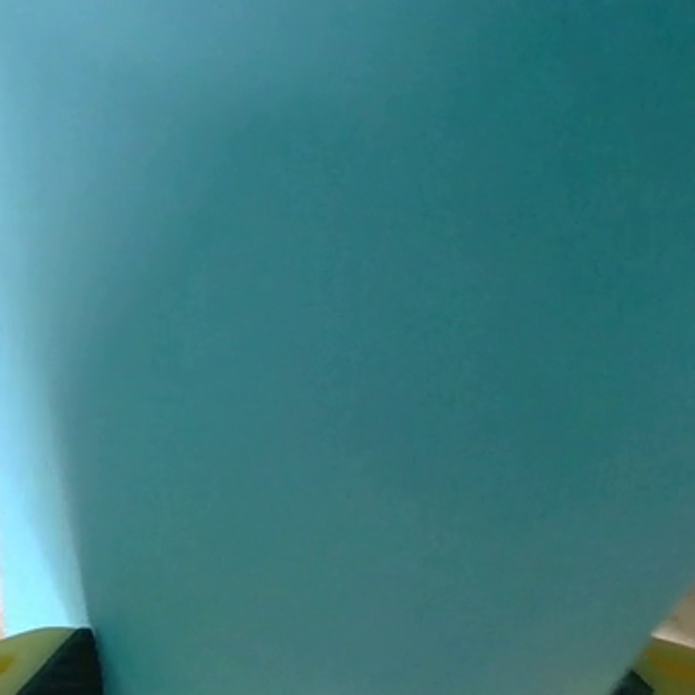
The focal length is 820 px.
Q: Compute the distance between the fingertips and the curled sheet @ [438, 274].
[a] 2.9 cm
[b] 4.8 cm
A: b
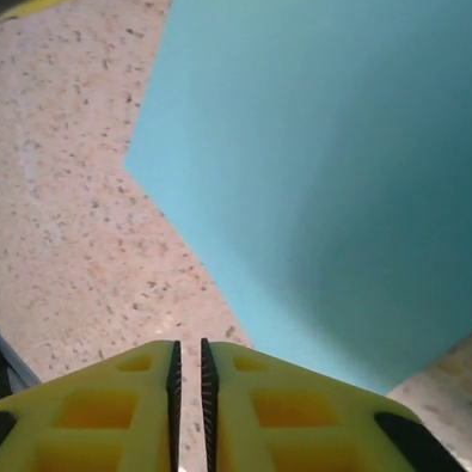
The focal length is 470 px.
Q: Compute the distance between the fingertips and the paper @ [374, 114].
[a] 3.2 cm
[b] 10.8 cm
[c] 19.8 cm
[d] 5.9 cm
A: d
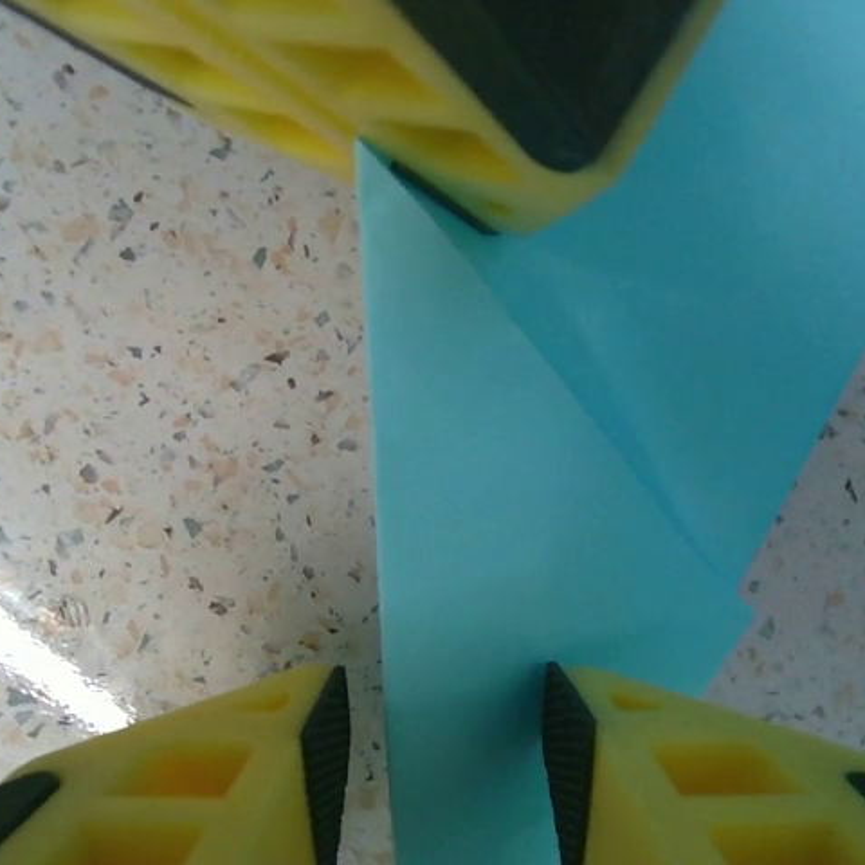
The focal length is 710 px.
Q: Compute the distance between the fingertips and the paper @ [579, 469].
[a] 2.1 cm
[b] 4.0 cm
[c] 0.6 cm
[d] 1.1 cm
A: b
